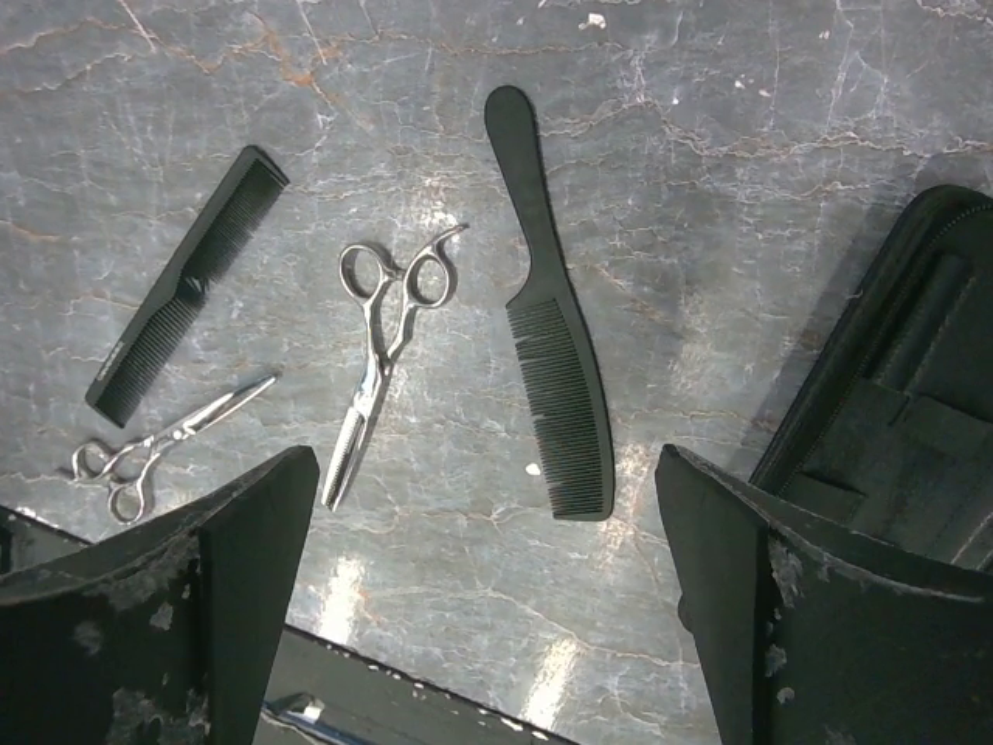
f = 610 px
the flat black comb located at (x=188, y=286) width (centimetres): 2.8
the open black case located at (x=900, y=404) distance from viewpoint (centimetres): 24.9
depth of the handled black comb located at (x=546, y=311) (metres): 0.283
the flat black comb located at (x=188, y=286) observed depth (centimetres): 31.8
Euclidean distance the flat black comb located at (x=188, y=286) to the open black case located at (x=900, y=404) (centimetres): 34.2
